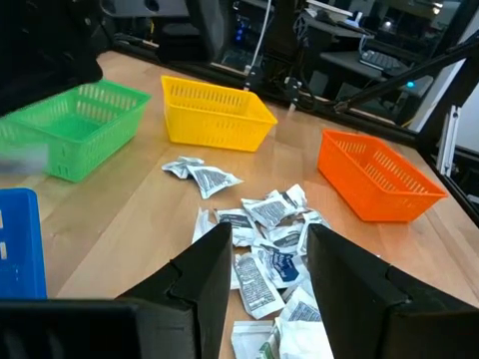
> With the camera at the origin and axes x right, y down, z forward, what are the coordinates of the white packet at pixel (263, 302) in inches?
(0.8, 3.5, 9.6)
